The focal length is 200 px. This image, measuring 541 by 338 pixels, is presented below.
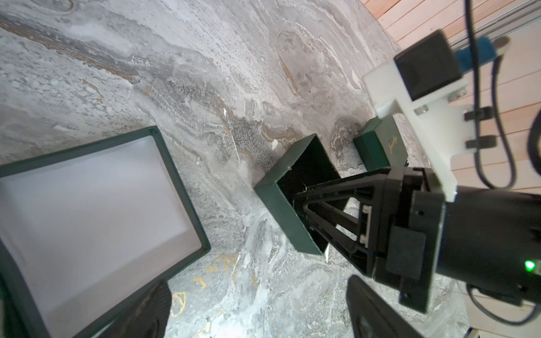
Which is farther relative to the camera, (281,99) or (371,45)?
(371,45)

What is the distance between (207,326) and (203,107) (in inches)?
6.20

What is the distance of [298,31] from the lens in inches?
11.24

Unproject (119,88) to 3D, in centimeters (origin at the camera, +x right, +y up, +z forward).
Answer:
(-10.4, 5.2, 13.4)

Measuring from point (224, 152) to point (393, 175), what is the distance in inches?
5.09

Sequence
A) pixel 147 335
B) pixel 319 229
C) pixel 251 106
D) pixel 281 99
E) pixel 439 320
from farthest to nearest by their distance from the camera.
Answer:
pixel 439 320 > pixel 281 99 > pixel 251 106 > pixel 319 229 > pixel 147 335

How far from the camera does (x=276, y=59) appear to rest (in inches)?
9.64

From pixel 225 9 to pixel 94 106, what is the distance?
157 millimetres

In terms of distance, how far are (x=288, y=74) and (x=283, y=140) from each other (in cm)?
8.5

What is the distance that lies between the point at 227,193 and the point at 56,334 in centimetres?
12.0

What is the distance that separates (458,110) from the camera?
0.12 m

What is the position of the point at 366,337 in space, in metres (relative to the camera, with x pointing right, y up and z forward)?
(0.038, -0.062, 0.082)

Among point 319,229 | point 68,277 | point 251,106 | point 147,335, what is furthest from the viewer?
point 251,106

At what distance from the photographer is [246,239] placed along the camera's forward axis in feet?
0.57

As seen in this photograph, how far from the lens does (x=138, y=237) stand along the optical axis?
0.12 metres

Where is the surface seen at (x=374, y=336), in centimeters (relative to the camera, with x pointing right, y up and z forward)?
(3.8, -5.7, 7.6)

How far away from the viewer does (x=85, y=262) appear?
0.11m

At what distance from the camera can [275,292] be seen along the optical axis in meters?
0.18

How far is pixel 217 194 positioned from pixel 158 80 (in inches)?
3.70

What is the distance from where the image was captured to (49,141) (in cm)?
10.7

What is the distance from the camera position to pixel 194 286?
0.461 feet

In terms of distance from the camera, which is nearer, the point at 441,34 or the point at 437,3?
the point at 441,34

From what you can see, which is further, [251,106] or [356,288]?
[251,106]
